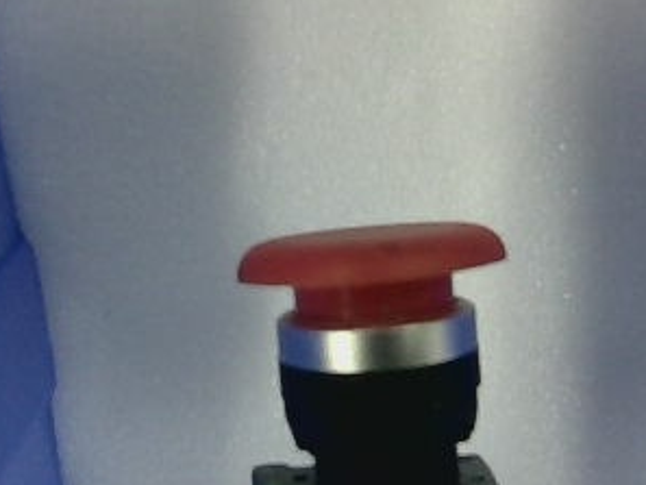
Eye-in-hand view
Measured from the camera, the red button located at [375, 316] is 15cm away.
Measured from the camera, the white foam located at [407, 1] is 20cm away.
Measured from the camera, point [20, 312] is 20cm away.
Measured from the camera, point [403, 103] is 20cm away.
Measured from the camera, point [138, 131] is 20cm away.
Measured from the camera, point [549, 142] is 20cm away.
